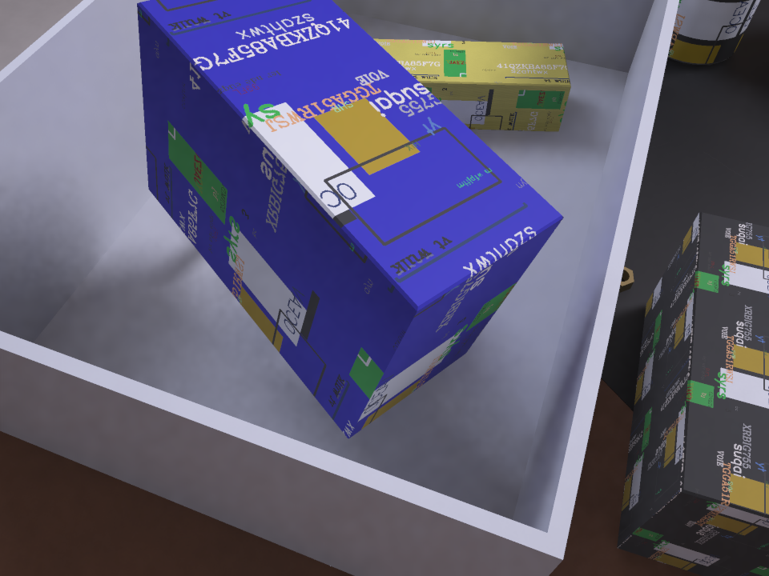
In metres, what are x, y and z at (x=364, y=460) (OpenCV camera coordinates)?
(-0.009, 0.078, 0.295)

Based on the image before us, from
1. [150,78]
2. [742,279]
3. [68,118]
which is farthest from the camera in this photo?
[68,118]

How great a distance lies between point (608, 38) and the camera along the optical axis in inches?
17.54

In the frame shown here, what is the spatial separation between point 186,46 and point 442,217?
100 millimetres

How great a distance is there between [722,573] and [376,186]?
209mm

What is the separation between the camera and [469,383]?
1.042ft

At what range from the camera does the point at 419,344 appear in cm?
20.5

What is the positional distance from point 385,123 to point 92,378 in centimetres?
11.9

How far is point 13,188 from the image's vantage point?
0.291m

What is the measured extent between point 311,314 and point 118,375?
6.4 cm

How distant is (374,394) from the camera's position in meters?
0.217

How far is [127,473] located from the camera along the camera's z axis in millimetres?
274

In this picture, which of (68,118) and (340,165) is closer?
(340,165)

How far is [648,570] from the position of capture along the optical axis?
0.888ft

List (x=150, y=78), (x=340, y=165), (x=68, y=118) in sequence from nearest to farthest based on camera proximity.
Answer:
(x=340, y=165)
(x=150, y=78)
(x=68, y=118)

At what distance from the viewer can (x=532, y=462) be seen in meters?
0.268

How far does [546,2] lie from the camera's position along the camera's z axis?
442mm

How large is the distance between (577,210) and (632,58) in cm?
14.3

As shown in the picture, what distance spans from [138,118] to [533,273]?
233 millimetres

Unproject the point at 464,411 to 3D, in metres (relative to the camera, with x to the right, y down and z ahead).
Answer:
(0.038, 0.059, 0.309)

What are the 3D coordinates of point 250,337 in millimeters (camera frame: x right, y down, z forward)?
(-69, 25, 333)

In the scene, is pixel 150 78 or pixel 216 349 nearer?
pixel 150 78
